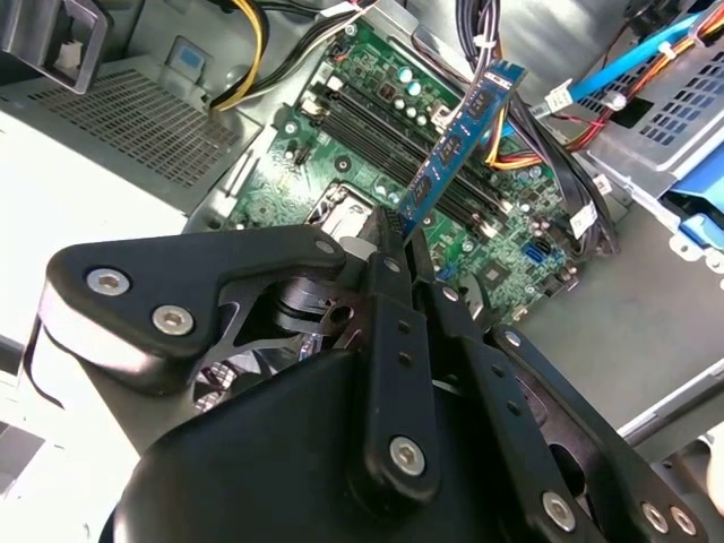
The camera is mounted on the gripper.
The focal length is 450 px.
Looking through the camera, the ram at <458, 141> is about 15.2 cm away.
Between pixel <449, 296> and pixel <634, 216>, the one more in the foreground is pixel <449, 296>.
The motherboard at <373, 125> has a depth from the camera of 29.5 cm.
Looking through the camera, pixel <701, 399> is about 20.9 cm away.
Measured from the camera, pixel <710, 327> is 23.9 cm away.
